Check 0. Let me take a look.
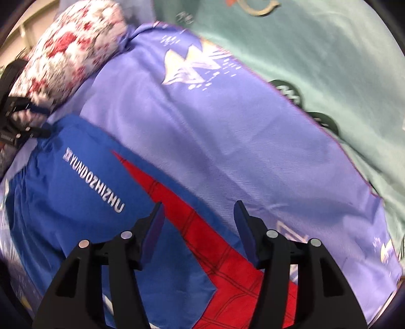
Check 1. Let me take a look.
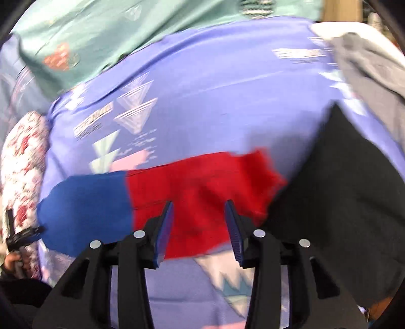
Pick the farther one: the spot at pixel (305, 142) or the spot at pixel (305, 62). The spot at pixel (305, 62).
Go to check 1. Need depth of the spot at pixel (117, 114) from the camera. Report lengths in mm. 317 millimeters.
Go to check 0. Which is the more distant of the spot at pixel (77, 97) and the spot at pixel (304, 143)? The spot at pixel (77, 97).
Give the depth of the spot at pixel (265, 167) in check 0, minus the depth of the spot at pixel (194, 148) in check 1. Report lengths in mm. -81 millimeters.
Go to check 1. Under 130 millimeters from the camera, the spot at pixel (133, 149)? No.
